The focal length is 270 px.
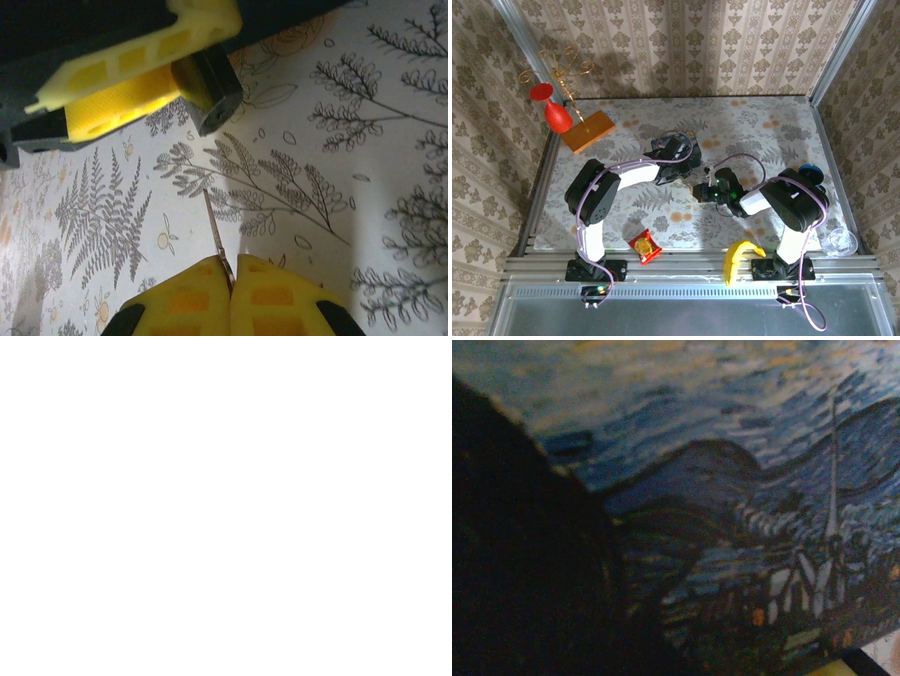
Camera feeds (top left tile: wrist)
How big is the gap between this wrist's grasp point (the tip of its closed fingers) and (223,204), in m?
0.030

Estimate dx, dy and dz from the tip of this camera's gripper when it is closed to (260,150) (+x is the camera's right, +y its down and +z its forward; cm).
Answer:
(1.2, -4.3, 1.5)

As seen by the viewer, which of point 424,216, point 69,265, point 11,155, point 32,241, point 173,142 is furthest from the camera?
point 32,241

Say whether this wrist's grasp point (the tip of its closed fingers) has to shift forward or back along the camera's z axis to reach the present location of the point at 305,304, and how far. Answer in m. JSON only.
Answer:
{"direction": "back", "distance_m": 0.031}

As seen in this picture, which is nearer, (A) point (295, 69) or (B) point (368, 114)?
(B) point (368, 114)

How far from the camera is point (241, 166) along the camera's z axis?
113 millimetres

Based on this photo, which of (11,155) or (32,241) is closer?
(11,155)

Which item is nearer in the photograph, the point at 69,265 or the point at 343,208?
the point at 343,208

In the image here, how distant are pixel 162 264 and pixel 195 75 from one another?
0.305 ft

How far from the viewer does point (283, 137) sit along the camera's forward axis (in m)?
0.103

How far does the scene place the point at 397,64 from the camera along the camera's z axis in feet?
0.264

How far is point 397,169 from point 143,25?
73 millimetres

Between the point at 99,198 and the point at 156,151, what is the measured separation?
0.071 metres

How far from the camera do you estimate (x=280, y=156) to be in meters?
0.102

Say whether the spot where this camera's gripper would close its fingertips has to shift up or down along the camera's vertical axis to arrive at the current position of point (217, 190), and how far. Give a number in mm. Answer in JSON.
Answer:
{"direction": "up", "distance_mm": 26}

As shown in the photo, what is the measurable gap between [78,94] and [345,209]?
0.257ft

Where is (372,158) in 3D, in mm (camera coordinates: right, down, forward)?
(43, -3, 80)

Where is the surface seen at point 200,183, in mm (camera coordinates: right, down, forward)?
(-12, 7, 128)

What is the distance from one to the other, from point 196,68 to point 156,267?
100 mm

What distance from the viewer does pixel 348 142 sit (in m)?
0.086

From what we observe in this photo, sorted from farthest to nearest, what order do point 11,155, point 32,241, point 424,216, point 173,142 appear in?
point 32,241, point 173,142, point 11,155, point 424,216

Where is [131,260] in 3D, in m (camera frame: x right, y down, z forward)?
(-0.053, 0.052, 0.152)

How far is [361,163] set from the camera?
0.082 meters

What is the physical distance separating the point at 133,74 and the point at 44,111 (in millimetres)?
22

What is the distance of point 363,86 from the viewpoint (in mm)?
86

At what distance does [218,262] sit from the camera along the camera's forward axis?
0.282ft

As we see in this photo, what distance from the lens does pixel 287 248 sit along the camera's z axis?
9.2 cm
